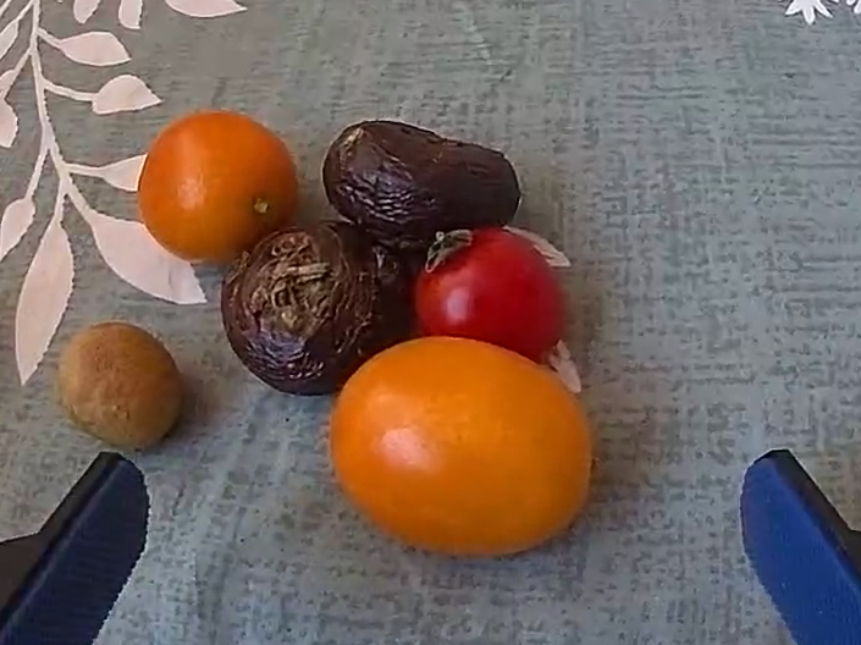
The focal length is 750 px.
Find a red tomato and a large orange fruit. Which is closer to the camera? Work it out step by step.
Red tomato: at (490, 292), depth ~ 13.7 cm
Large orange fruit: at (462, 445), depth ~ 11.1 cm
Comparison: 11.1 < 13.7
Answer: large orange fruit
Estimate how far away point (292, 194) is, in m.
0.169
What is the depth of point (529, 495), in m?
0.110
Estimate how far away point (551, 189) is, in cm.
17.7
